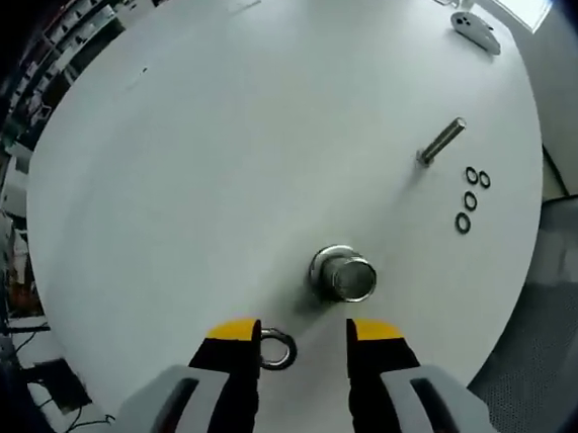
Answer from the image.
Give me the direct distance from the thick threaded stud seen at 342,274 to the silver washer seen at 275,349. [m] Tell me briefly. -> 0.10 metres
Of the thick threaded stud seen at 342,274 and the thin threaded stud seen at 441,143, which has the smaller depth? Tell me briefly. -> The closer one is the thick threaded stud.
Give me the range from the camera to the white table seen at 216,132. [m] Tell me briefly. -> 0.18 metres or so.
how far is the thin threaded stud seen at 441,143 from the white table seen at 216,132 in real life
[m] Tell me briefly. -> Just about 0.19 metres.
